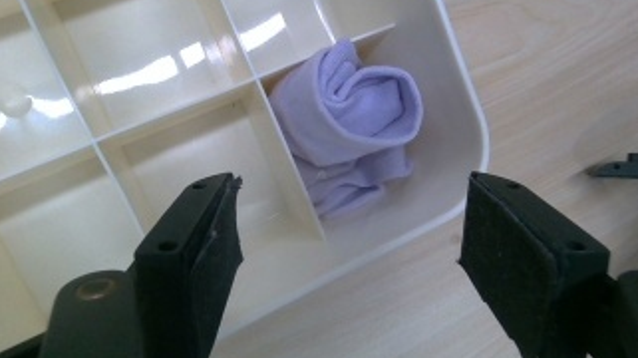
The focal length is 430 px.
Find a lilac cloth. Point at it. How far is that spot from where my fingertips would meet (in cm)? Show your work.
Where the fingertips would meet: at (349, 201), depth ≈ 11.2 cm
Lilac cloth: at (346, 106), depth ≈ 15.1 cm
Forward = object depth - fingertip depth = 15.1 - 11.2 = 3.9 cm
Right of the fingertips ≈ 0.3 cm
Down from the fingertips ≈ -3.1 cm
Total distance = √(forward² + right² + down²) = √(3.9² + 0.3² + (-3.1)²) = 5.0 cm
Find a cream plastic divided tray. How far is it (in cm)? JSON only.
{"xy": [92, 54], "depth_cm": 17.9}
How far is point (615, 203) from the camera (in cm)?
26.3
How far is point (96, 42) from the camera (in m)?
0.179
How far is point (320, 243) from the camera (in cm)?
15.9
